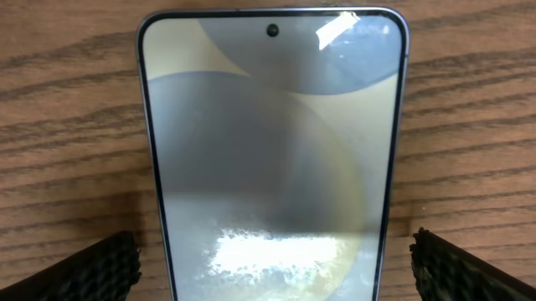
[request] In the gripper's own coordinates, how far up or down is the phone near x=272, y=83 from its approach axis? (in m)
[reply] up 0.05 metres
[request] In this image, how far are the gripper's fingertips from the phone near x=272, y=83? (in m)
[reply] ~0.06 metres
